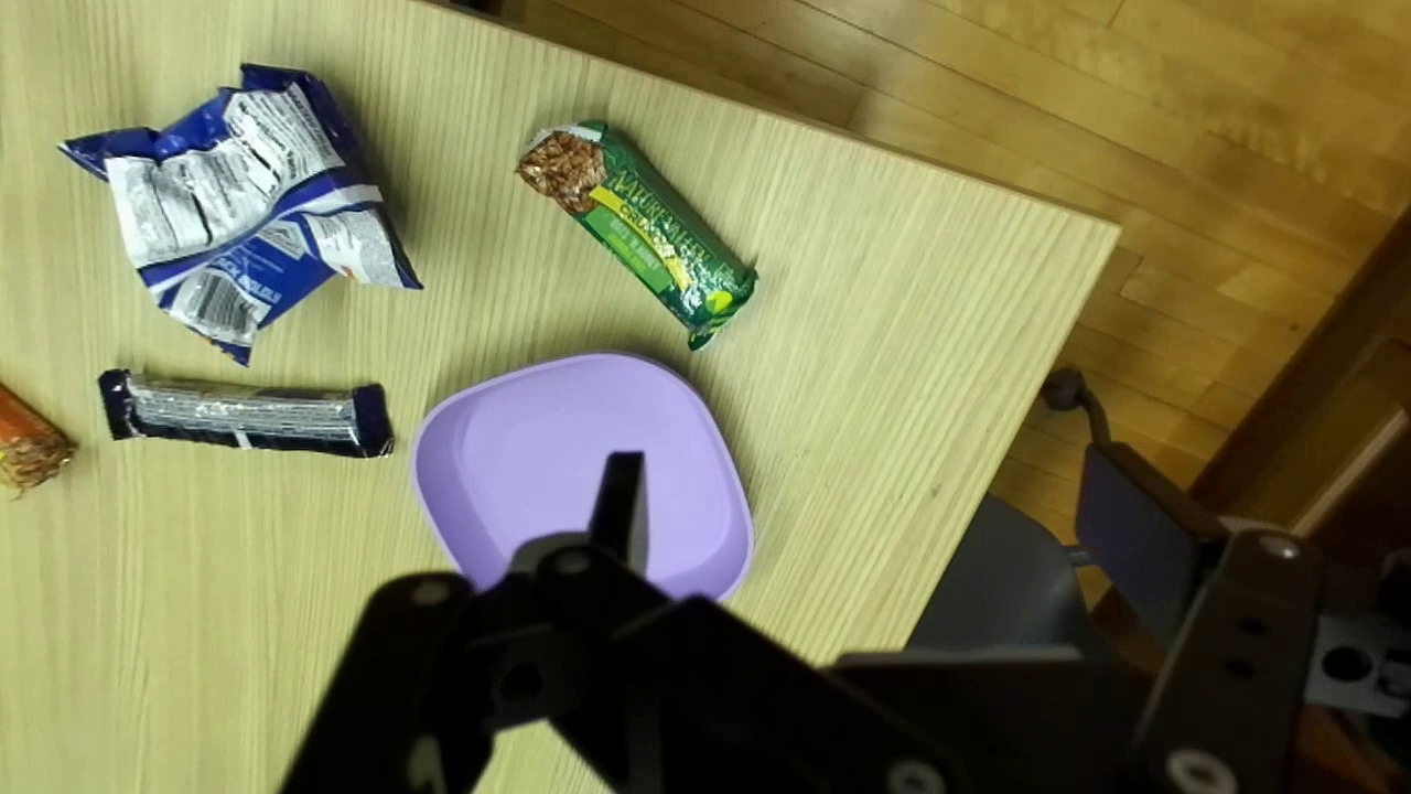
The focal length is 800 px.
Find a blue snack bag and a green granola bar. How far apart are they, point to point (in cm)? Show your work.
Blue snack bag: pixel (247, 200), depth ~ 38.5 cm
Green granola bar: pixel (580, 163), depth ~ 39.2 cm
Gap across the image ~ 15.9 cm
Depth gap = 39.2 - 38.5 = 0.7 cm
Distance = sqrt(gap across the image**2 + depth gap**2) = sqrt(15.9**2 + 0.7**2) = 15.9 cm
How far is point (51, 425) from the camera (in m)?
0.50
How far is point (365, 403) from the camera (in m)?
0.47
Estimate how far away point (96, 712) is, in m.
0.61
